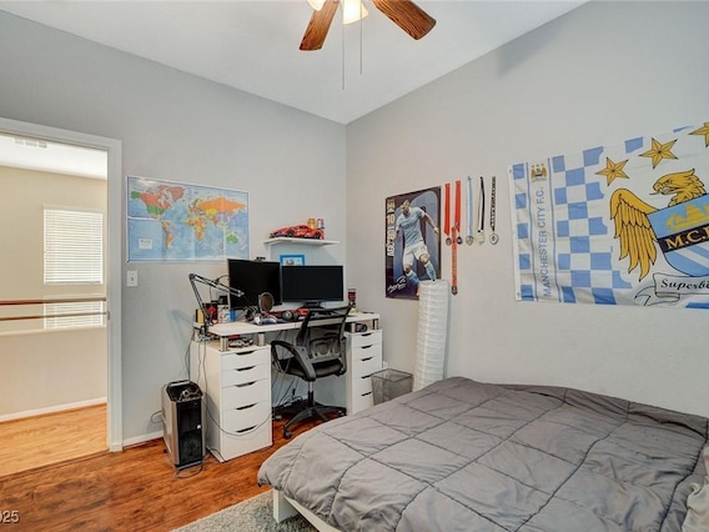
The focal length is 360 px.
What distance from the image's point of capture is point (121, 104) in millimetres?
2551

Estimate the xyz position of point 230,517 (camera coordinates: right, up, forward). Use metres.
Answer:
(-0.61, -1.24, 1.78)

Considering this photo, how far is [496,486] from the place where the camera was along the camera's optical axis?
1234mm

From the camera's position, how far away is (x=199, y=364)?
2.68 m

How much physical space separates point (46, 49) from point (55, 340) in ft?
8.19

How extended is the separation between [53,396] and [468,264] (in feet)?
12.7

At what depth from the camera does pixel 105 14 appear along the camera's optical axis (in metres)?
2.20

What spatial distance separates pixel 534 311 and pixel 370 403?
156 cm

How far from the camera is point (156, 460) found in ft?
7.78

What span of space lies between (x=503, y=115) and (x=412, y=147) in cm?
82

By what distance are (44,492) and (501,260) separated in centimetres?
311

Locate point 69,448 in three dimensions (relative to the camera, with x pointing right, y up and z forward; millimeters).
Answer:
(-2031, -1301, 2556)

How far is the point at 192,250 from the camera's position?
2.83 metres

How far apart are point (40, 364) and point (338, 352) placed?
276 centimetres

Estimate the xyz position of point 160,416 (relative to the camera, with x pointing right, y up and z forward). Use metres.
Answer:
(-1.44, -1.11, 2.67)

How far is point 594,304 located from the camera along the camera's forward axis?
213 cm

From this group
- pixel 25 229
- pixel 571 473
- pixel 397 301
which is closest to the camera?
pixel 571 473

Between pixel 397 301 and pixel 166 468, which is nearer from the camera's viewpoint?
pixel 166 468

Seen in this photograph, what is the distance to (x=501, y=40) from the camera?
8.22 ft

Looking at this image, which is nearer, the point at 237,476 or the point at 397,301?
the point at 237,476

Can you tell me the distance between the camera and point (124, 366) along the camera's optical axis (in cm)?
253

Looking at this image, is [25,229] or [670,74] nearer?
[670,74]

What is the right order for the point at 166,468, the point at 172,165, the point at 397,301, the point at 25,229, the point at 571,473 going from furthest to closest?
the point at 25,229, the point at 397,301, the point at 172,165, the point at 166,468, the point at 571,473
